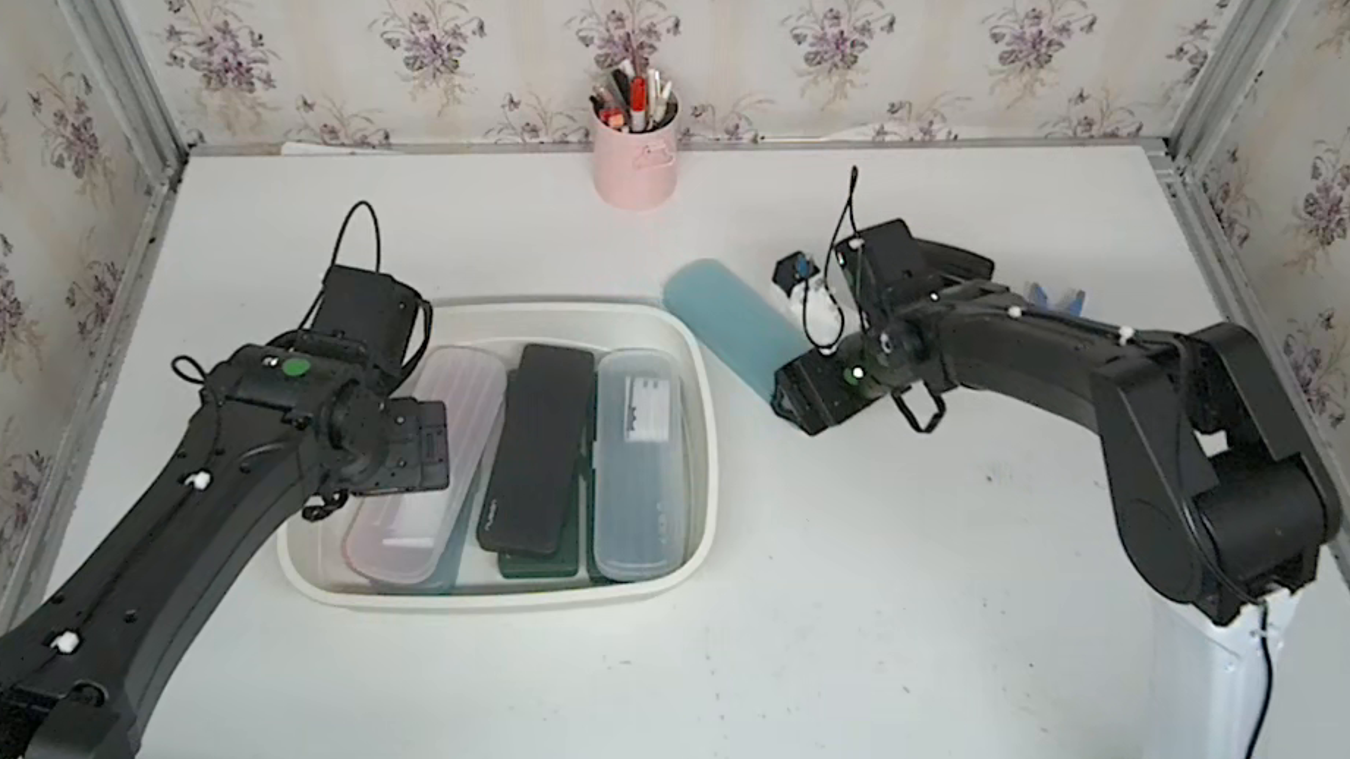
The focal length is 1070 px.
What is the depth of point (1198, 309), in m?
1.100
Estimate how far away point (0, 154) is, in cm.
96.7
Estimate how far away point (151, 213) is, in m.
1.225
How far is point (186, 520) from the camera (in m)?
0.501
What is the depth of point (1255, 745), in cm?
60.4
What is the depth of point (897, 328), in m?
0.776
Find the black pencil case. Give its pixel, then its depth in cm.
(543, 418), 95.5 cm
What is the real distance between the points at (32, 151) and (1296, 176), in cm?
125.6
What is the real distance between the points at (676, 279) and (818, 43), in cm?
31.1
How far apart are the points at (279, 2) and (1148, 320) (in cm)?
94.8
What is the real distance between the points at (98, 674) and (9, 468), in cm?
64.4
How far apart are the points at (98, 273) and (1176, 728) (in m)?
1.047
